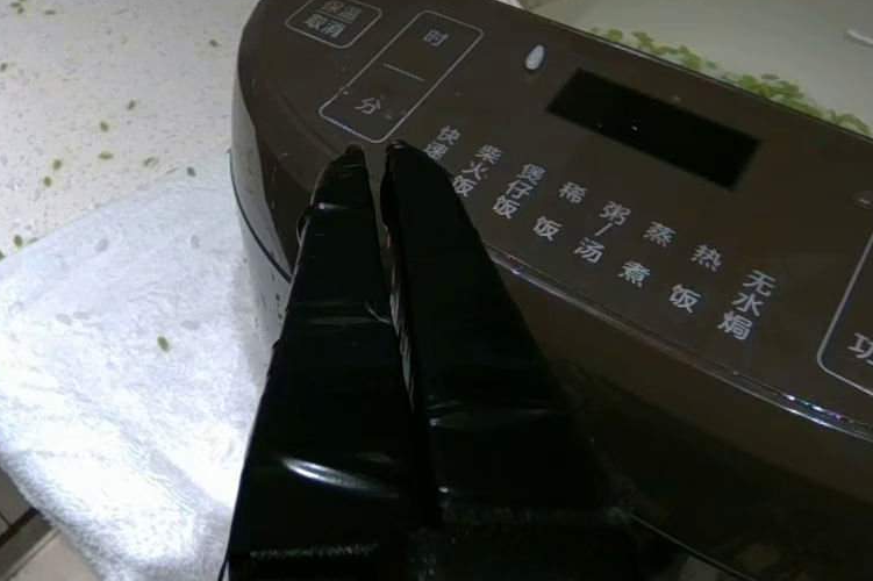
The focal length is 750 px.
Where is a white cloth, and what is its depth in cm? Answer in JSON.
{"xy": [109, 418], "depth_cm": 32.9}
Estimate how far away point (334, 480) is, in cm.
7.4
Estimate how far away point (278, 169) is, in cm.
17.8
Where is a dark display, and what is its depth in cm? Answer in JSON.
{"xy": [678, 137], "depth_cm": 16.3}
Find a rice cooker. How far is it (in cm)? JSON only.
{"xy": [792, 288], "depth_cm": 13.9}
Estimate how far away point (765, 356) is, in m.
0.131
